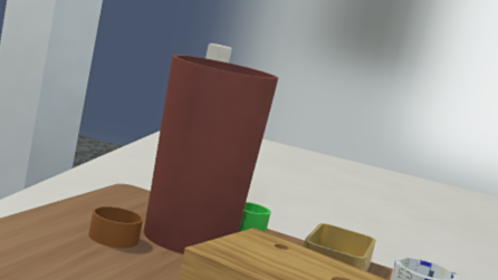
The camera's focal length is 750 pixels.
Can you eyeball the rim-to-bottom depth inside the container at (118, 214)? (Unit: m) 0.015
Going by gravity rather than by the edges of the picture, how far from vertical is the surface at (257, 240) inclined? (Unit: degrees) 90
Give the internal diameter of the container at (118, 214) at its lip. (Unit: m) 0.038
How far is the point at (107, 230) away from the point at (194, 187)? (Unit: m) 0.075
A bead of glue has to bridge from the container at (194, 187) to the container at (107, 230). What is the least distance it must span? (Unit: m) 0.010
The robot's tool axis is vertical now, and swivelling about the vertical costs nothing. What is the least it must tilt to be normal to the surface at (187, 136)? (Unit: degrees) 88
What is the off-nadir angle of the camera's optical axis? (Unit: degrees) 80
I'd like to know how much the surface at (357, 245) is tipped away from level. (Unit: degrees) 90
